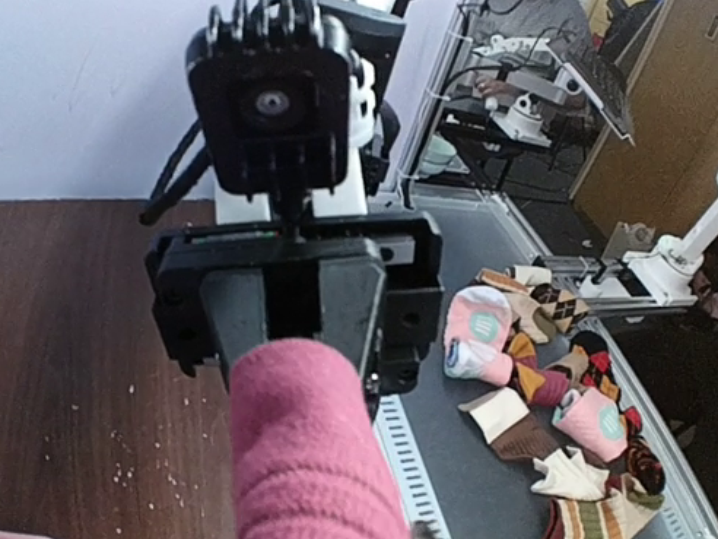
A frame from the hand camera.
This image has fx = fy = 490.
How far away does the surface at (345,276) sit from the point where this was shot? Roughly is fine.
141 mm
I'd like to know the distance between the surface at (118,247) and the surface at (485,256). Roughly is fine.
614 mm
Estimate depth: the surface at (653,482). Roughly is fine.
520 mm
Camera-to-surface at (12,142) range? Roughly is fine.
667 mm
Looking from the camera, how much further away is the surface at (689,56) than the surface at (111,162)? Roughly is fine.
1369 mm
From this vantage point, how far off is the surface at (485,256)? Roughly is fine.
871 mm
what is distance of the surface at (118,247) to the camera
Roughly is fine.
651 mm
